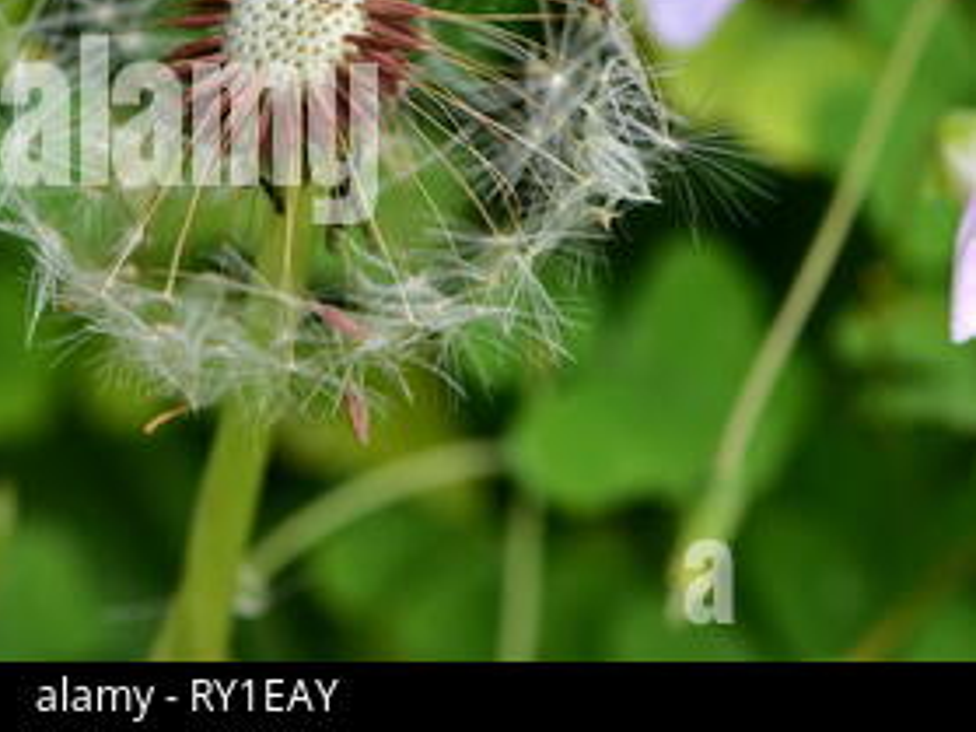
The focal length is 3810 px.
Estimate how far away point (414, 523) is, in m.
0.253
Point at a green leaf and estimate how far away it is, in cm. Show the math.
Position in the image: (655, 390)
Opposite edges: (554, 499), (750, 278)
Apparent size = sqrt((750 - 554)^2 + (499 - 278)^2) = 295 px
Physical size: about 1.9 cm
Distance = focal length * physical size / apparent size = 3810 * 1.9 / 295 = 24.5 cm
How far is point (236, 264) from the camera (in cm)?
19.0
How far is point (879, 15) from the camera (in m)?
0.242
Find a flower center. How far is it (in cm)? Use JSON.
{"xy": [299, 22], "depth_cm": 18.0}
